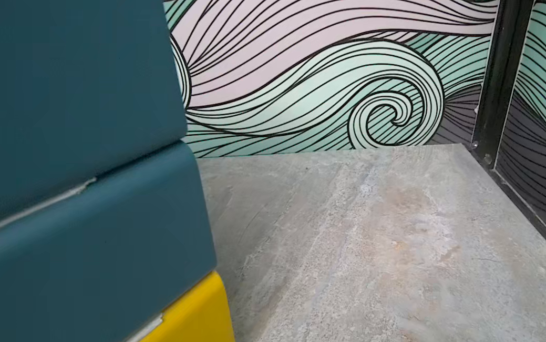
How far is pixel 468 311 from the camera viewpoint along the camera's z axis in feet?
0.784

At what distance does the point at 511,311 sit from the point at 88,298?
26.5 centimetres

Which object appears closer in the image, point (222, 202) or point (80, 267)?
point (80, 267)

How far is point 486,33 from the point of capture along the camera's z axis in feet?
1.461

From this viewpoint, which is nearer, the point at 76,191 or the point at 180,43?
the point at 76,191

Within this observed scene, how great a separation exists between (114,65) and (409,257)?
0.255m

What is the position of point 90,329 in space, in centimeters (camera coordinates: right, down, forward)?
(-6.7, 5.6, 15.0)

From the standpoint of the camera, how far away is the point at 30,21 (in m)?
0.117

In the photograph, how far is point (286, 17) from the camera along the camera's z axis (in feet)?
1.515

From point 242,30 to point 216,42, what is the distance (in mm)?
37

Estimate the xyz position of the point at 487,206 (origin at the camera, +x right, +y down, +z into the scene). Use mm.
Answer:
(230, 36, 343)

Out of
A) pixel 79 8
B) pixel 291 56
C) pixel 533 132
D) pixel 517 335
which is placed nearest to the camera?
pixel 79 8

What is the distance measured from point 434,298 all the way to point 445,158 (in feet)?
0.718

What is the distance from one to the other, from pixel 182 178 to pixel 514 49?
0.421 metres

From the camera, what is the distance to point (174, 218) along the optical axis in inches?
6.59

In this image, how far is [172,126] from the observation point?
0.159 metres

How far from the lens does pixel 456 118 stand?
0.493 m

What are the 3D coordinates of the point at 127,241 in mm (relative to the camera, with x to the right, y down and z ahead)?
(-55, 26, 153)

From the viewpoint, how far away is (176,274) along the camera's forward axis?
17.6cm

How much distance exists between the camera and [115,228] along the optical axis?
5.82 inches

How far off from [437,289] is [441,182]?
15.9cm

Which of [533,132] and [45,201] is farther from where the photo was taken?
[533,132]

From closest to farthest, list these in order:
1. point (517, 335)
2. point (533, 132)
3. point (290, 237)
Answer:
point (517, 335) → point (290, 237) → point (533, 132)
